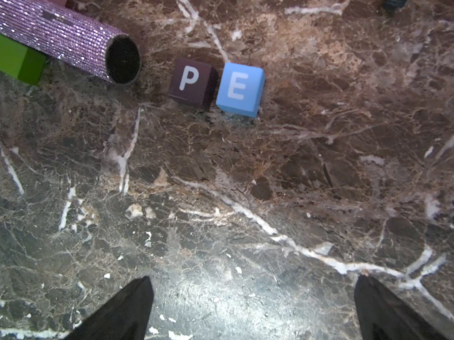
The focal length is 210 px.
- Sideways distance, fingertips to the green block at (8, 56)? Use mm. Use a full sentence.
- The arm's lateral step to align the jaws with the green block at (8, 56) is 213 mm left.
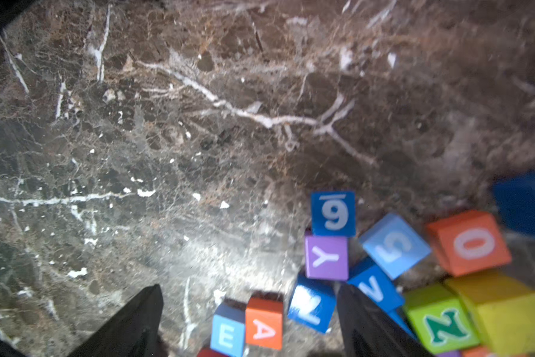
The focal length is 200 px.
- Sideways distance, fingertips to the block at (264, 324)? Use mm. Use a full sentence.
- The arm's lateral step to align the jaws with the block at (264, 324) is 14 mm right.
